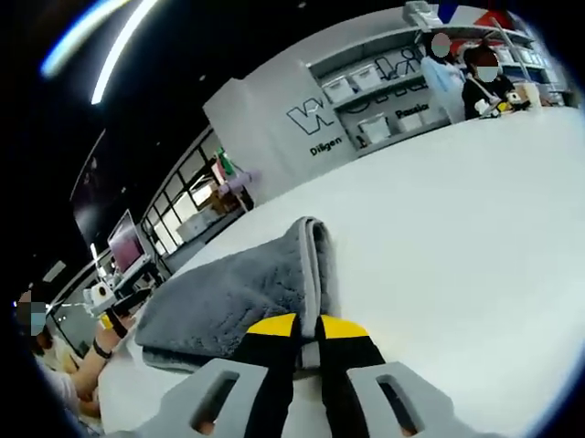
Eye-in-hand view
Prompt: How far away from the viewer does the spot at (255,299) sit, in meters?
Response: The spot at (255,299) sits about 0.159 m away.

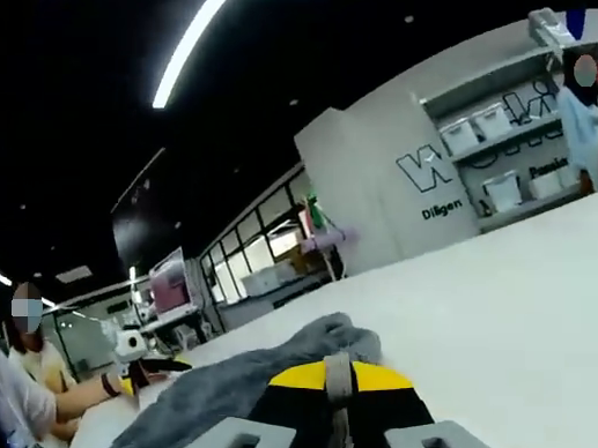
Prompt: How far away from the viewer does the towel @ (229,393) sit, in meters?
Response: The towel @ (229,393) sits about 0.235 m away.

